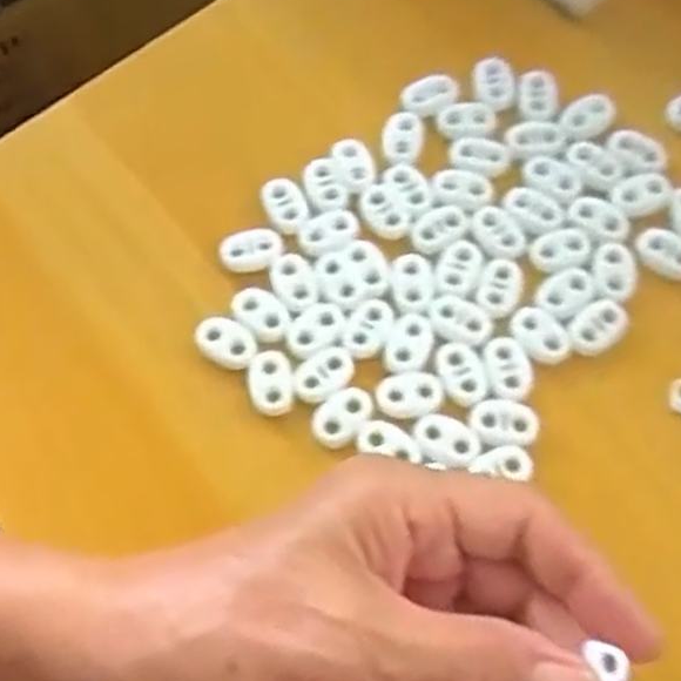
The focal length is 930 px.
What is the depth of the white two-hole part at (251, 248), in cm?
34.2
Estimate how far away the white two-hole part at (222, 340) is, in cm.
32.9
